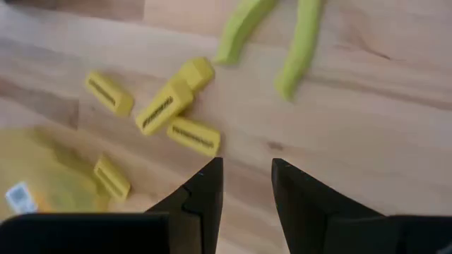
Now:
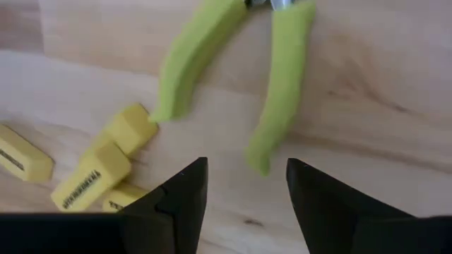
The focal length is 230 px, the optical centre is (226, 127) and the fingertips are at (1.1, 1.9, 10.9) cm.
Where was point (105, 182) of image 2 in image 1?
[176, 104]
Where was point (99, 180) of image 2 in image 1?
[171, 104]
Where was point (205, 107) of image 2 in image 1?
[250, 58]
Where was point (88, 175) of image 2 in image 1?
[164, 100]
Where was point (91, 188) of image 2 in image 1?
[164, 110]
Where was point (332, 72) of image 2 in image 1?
[338, 32]
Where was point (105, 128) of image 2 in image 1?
[178, 70]
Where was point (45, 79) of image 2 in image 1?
[139, 40]
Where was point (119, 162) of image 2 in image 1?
[185, 94]
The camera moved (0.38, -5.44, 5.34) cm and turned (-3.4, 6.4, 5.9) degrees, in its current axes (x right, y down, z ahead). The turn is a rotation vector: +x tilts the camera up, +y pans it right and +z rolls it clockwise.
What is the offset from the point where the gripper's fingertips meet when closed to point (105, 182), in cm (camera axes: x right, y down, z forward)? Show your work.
In image 1: (176, 104)
Lens distortion: small
Without the rotation = (176, 104) rotated by (3.4, -6.4, -5.9) degrees = (145, 96)
Disparity in y = 96 - 182 = -86 px
Pixels from centre = 96 - 127 = -31 px
Depth = (focal length * move down - pixels from centre * move ahead) / disparity = (230 * (-5.44) - (-31) * 5.34) / (-86) = (-1251.2 - (-165.54)) / (-86) = -1085.66 / (-86) = 12.6 cm
Right of the camera = (x - centre x) * depth / focal length = (105 - 226) * 12.6 / 230 = -6.6 cm
Down from the camera = (y - centre y) * depth / focal length = (182 - 127) * 12.6 / 230 = 3.0 cm
Offset = (right, down, depth) - fingertips = (-6.6, 3.0, 12.6) - (1.1, 1.9, 10.9) = (-7.7, 1.1, 1.7) cm
Between the fingers? no
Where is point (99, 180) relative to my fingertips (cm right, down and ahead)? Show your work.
In image 1: (171, 104)
Lens distortion: small
Without the rotation = (171, 104) rotated by (3.4, -6.4, -5.9) degrees = (140, 96)
Disparity in y = 96 - 180 = -84 px
Pixels from centre = 96 - 127 = -31 px
Depth = (focal length * move down - pixels from centre * move ahead) / disparity = (230 * (-5.44) - (-31) * 5.34) / (-84) = (-1251.2 - (-165.54)) / (-84) = -1085.66 / (-84) = 12.9 cm
Right of the camera = (x - centre x) * depth / focal length = (99 - 226) * 12.9 / 230 = -7.1 cm
Down from the camera = (y - centre y) * depth / focal length = (180 - 127) * 12.9 / 230 = 3.0 cm
Offset = (right, down, depth) - fingertips = (-7.1, 3.0, 12.9) - (1.1, 1.9, 10.9) = (-8.2, 1.1, 2.0) cm
Between the fingers? no
